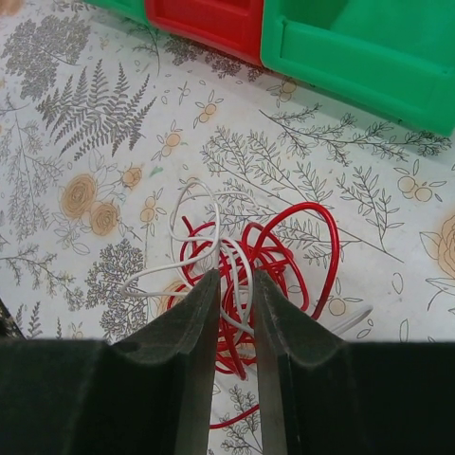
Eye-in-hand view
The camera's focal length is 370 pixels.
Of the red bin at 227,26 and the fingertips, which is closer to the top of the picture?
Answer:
the red bin at 227,26
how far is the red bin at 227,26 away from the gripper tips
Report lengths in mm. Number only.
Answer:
175
